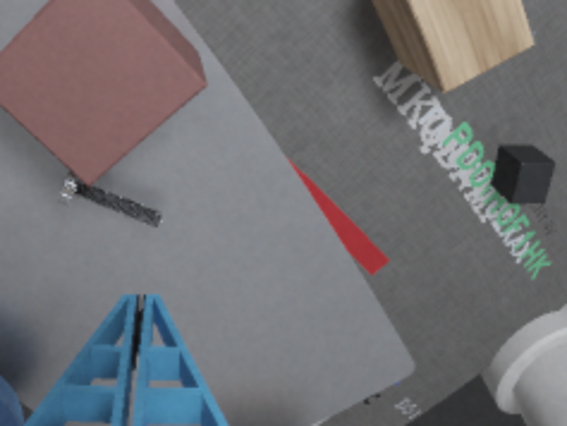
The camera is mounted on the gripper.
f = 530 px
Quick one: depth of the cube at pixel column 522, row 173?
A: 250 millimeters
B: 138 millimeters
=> A: 250 millimeters
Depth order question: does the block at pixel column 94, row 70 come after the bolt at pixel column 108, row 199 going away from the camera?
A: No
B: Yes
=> A: No
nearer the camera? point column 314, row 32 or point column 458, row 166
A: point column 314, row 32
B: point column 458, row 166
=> A: point column 314, row 32
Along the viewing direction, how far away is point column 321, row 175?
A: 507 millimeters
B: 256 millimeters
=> B: 256 millimeters
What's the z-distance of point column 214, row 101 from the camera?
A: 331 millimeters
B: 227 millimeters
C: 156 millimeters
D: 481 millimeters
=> B: 227 millimeters
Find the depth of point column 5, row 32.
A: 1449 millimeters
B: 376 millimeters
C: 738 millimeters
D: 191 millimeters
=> D: 191 millimeters
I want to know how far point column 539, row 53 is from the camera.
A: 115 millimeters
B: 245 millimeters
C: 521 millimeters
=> B: 245 millimeters
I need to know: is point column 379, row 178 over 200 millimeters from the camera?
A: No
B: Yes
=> B: Yes
